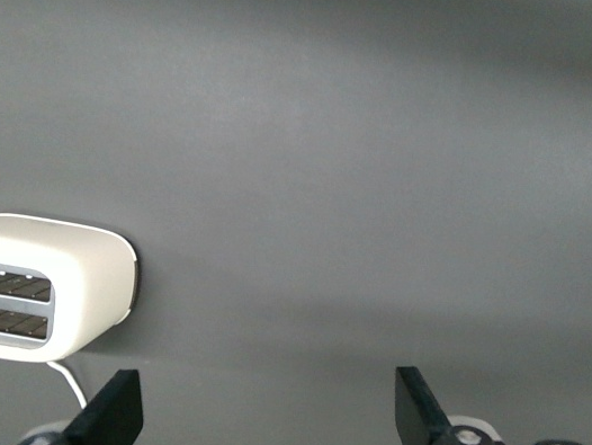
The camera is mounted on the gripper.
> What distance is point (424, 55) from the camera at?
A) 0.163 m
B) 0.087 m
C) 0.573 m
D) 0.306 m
C) 0.573 m
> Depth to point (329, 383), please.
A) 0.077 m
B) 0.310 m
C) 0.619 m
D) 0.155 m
C) 0.619 m
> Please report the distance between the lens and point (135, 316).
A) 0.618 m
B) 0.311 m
A) 0.618 m
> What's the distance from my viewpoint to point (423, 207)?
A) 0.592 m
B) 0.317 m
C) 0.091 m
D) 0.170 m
A) 0.592 m
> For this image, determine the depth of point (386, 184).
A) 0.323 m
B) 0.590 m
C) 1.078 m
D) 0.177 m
B) 0.590 m
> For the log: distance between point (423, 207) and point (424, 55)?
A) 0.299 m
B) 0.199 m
B) 0.199 m
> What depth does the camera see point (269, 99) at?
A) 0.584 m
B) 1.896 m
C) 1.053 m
A) 0.584 m
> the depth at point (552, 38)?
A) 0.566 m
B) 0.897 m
A) 0.566 m
